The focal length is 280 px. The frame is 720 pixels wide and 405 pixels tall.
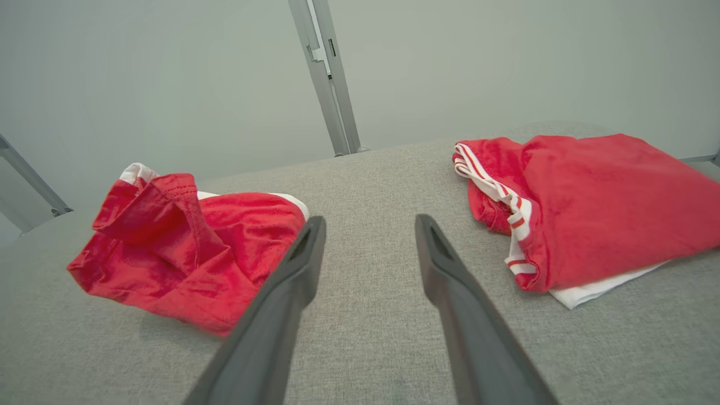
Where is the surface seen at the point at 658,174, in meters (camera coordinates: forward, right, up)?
(0.211, 0.241, 0.022)

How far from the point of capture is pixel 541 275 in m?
0.17

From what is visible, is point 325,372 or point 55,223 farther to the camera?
point 55,223

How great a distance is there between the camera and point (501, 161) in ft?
0.93

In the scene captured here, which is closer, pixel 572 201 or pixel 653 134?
pixel 572 201

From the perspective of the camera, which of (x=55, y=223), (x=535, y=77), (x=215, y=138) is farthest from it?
(x=215, y=138)

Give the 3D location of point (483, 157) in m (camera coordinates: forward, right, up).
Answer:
(0.297, 0.134, 0.048)

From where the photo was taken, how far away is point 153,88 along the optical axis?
0.68m

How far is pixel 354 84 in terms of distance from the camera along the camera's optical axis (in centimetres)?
65.8

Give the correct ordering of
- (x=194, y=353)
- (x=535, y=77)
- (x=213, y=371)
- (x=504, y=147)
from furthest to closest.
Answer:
(x=535, y=77), (x=504, y=147), (x=194, y=353), (x=213, y=371)

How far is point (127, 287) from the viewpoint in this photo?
0.646 ft

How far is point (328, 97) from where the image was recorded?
2.214ft

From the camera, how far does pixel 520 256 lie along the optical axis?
0.655ft

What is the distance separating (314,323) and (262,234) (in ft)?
0.28

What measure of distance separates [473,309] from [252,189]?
1.234 feet

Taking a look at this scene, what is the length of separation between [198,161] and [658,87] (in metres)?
1.18

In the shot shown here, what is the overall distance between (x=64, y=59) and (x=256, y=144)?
49.9cm

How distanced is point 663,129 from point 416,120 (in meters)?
0.63

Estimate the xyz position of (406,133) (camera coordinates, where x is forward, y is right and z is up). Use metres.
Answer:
(0.721, 0.125, 0.176)

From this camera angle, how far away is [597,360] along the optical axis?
0.15 metres

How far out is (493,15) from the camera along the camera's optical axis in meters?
0.56

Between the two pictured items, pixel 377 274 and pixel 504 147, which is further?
pixel 504 147

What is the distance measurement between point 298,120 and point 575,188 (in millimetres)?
621
